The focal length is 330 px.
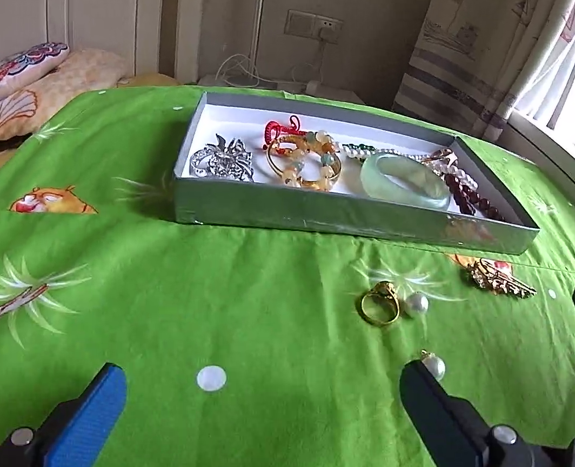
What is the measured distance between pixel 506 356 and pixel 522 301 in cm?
6.5

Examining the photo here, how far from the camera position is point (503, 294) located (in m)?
0.205

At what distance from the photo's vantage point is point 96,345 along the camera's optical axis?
0.412 feet

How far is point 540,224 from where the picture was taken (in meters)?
0.314

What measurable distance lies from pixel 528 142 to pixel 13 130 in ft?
3.686

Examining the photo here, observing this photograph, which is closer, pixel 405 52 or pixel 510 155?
pixel 510 155

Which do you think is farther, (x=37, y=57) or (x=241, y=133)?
(x=37, y=57)

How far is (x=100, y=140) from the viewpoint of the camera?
264 mm

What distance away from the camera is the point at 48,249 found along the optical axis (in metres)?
0.158

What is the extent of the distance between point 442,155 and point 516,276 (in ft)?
0.429

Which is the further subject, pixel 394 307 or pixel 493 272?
pixel 493 272

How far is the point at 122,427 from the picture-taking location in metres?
0.103

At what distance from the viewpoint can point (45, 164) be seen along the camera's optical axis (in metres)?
0.226

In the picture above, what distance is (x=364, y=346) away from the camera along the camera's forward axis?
15.3cm

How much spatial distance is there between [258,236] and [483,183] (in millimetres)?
255

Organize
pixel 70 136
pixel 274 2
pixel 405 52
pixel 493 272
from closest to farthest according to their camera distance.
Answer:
1. pixel 493 272
2. pixel 70 136
3. pixel 274 2
4. pixel 405 52

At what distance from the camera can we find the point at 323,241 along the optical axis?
204 mm

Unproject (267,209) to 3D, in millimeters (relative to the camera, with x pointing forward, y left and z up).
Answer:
(194, 12, 14)

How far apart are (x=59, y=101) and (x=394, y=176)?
0.719 metres

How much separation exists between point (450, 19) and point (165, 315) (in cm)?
93.4

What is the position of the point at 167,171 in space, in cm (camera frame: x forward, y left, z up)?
(23.8, 8.9, 4.8)

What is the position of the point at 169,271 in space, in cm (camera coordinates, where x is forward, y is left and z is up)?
(16.6, 6.2, -1.9)

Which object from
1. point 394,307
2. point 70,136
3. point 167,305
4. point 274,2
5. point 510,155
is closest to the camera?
point 167,305
